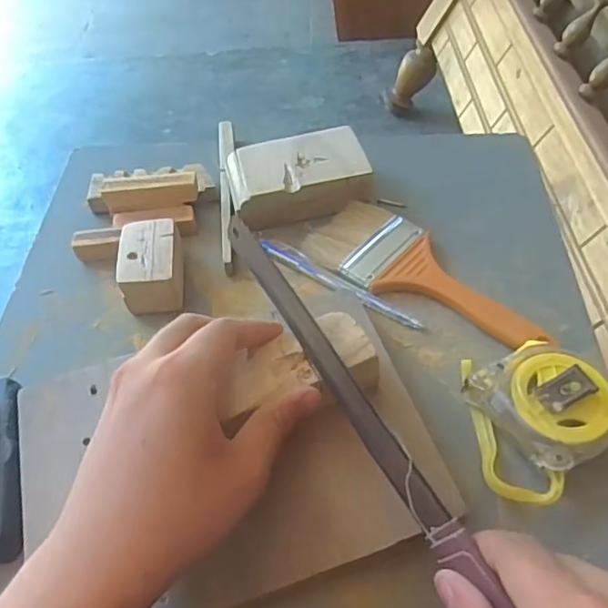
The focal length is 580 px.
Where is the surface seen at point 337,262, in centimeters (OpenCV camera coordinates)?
(2.4, -3.0, 41.8)

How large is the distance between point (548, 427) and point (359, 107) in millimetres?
1126

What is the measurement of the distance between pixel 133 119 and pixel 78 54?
2.794 ft

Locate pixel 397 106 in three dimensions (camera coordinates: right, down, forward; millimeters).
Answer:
(207, -438, 1297)

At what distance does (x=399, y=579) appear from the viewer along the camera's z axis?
28.1 cm

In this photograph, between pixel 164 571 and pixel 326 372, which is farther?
pixel 326 372

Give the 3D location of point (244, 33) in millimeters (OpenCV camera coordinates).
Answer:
(-210, -955, 2059)

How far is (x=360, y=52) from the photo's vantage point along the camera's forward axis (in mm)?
1500

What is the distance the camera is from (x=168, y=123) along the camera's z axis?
1347 mm

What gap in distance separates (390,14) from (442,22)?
17.89 inches

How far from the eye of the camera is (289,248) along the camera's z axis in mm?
427

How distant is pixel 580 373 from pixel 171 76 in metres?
1.339

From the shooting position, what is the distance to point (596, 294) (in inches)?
25.55

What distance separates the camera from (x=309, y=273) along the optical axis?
16.35 inches

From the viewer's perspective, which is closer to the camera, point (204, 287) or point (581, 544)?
point (581, 544)

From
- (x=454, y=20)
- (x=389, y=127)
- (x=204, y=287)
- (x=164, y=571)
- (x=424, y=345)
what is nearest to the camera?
(x=164, y=571)

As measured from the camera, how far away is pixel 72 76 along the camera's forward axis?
4.790ft

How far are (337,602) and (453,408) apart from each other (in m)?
0.129

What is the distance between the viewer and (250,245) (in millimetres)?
336

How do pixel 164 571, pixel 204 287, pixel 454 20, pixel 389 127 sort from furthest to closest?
pixel 389 127 → pixel 454 20 → pixel 204 287 → pixel 164 571

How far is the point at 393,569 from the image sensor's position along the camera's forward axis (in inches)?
11.14

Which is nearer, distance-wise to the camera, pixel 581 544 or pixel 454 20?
pixel 581 544

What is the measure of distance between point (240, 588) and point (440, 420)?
0.478ft
